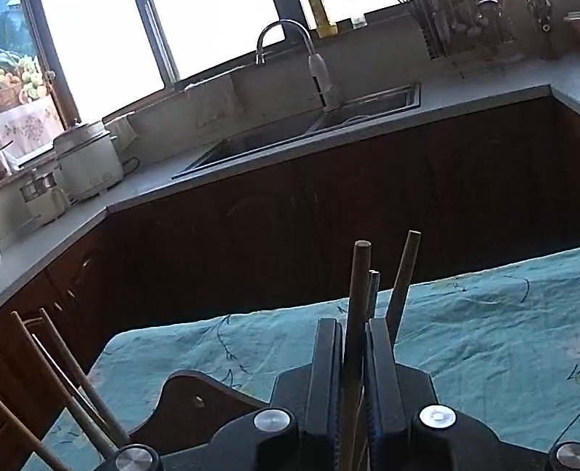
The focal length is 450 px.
Operator: Looking at this photo, what's the depth of the point at (432,293)?
Options: 0.5 metres | 2.0 metres | 1.2 metres | 0.8 metres
Robot: 0.5 metres
Operator: Is the point at (133,166) nearer to the point the photo was taken from than the point at (441,263)?
Options: Yes | No
Robot: No
Operator: Need to know the nearer one: the point at (115,322) or the point at (538,25).
Options: the point at (115,322) | the point at (538,25)
Robot: the point at (538,25)
Operator: distance from the point at (167,114) to the point at (133,166)?
Options: 0.3 metres | 0.6 metres
Robot: 0.3 metres
Operator: need distance the point at (441,263) to the point at (115,322)
Options: 0.4 metres | 0.6 metres | 0.2 metres | 1.1 metres
Robot: 1.1 metres
Operator: Which one is closer to the lens, the point at (167,114) or the point at (540,204), in this image?
Options: the point at (167,114) | the point at (540,204)
Robot: the point at (540,204)
